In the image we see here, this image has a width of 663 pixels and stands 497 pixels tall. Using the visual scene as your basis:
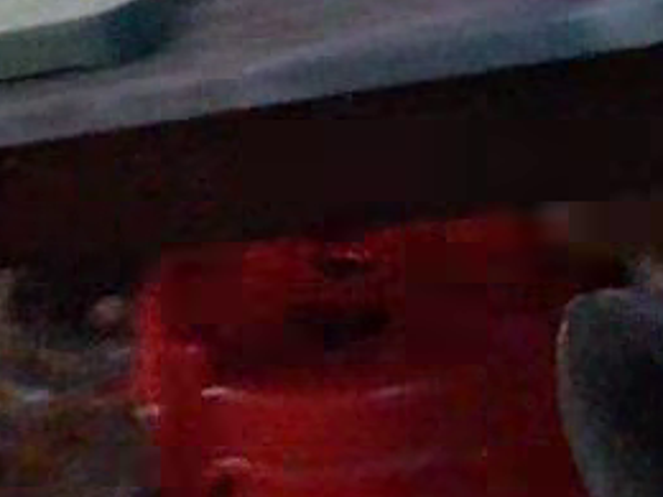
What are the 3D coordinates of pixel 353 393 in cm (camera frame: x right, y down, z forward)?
(1.1, 8.5, 61.3)

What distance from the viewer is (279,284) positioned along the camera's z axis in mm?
724

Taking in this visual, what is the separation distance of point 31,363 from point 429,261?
15.31 inches

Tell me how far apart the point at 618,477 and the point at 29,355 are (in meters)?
0.869

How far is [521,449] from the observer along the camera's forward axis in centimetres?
64.0

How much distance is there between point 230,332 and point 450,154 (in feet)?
1.038

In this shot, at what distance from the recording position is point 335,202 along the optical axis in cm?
41.3

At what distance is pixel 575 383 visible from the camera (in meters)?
0.105

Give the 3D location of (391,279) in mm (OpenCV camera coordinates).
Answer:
(38, 20, 709)

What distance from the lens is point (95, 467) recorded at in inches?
36.81

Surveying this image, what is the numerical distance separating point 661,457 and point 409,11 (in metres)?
0.316

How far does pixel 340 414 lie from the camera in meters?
0.615

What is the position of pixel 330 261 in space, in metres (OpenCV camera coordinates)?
(-0.002, 0.009, 0.742)

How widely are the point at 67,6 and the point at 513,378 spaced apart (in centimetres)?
34.9

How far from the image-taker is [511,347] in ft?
2.055

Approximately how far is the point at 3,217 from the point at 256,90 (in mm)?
131

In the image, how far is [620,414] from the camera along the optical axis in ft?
0.318

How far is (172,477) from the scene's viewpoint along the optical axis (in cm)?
68.9
